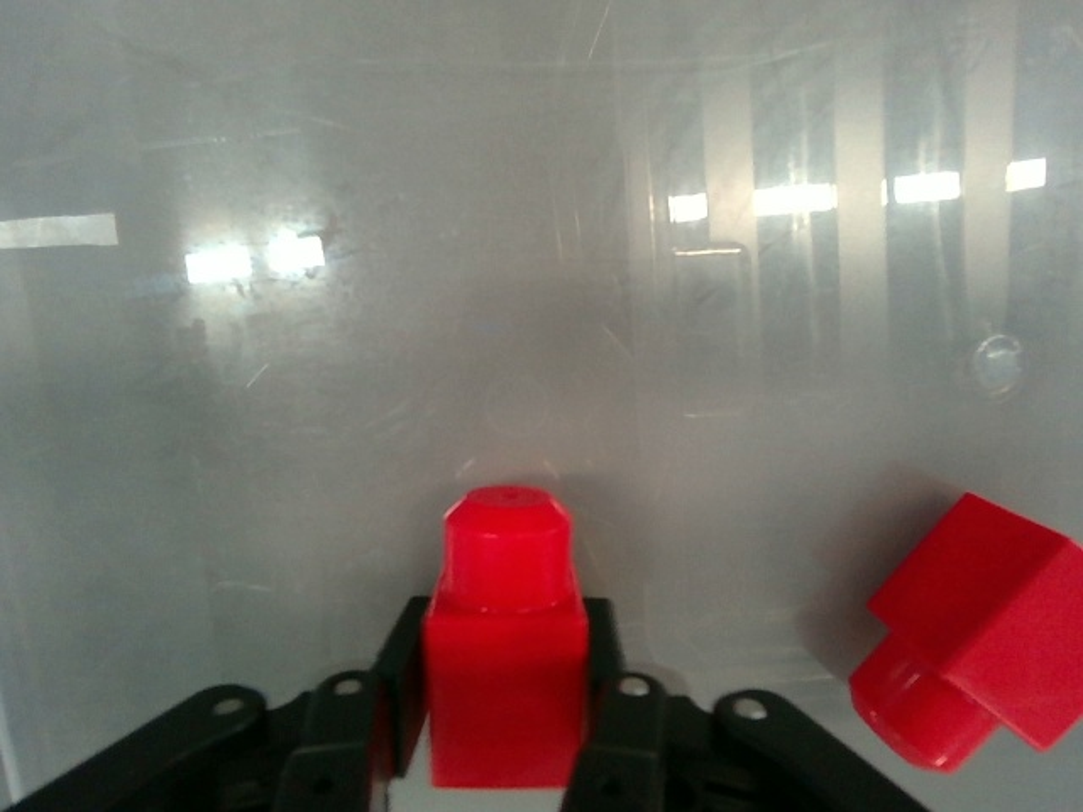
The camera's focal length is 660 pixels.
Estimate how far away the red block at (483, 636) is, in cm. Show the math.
Real span: about 3.2 cm
Edges: (422, 636), (588, 636)
Apparent span = 588 - 422 = 166 px
Distance = focal length * real span / apparent span = 660 * 3.2 / 166 = 12.7 cm
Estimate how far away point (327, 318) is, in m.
0.145
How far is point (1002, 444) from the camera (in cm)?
15.5
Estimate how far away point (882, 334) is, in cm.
15.0
